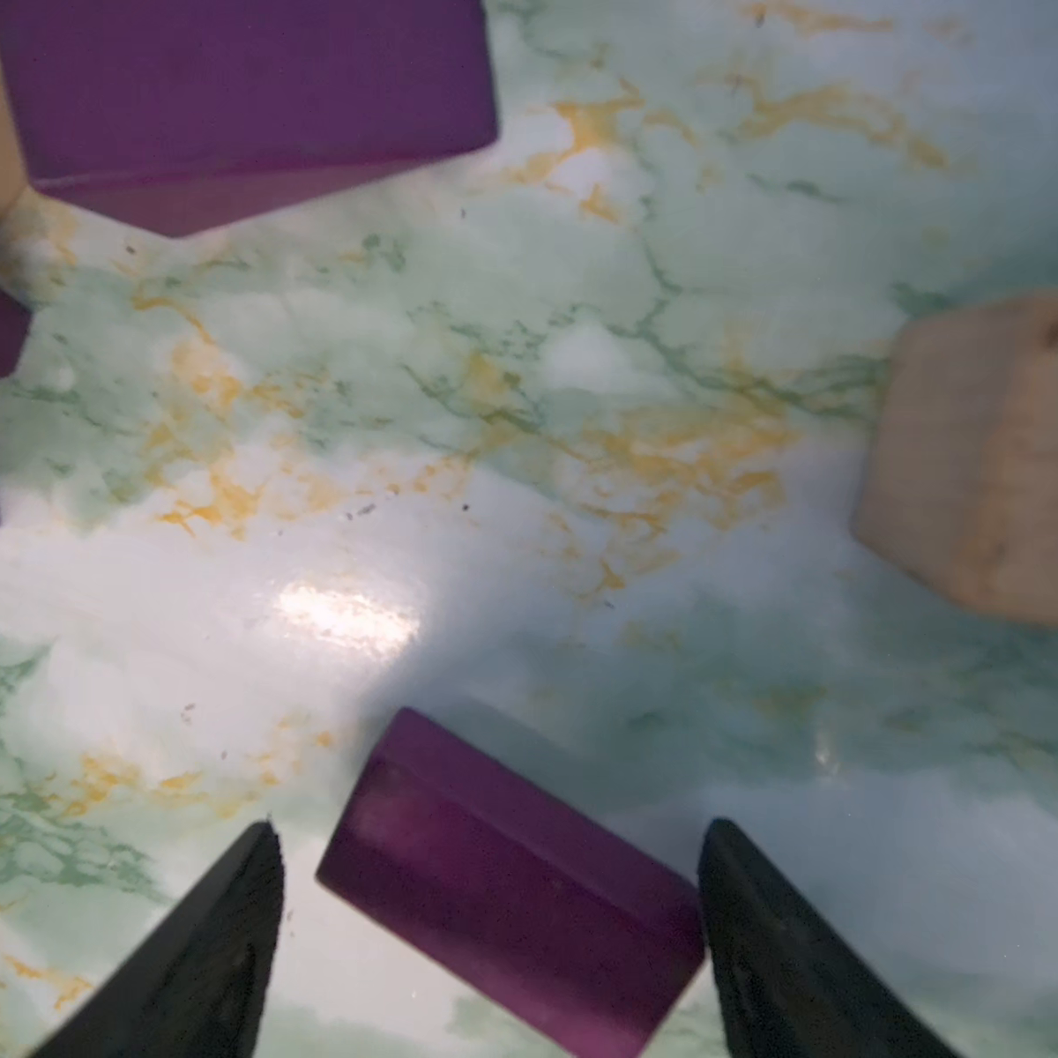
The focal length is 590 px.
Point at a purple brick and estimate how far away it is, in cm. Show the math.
Position in the image: (480, 868)
Edge pixels: (352, 795), (678, 997)
Span in pixels = √((678 − 352)² + (997 − 795)²) = 384 px
Actual span ≈ 5.7 cm
Depth = focal length × actual span / span in pixels = 590 × 5.7 / 384 = 8.8 cm
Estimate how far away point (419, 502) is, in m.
0.104
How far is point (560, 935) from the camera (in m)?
0.092
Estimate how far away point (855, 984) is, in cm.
6.3
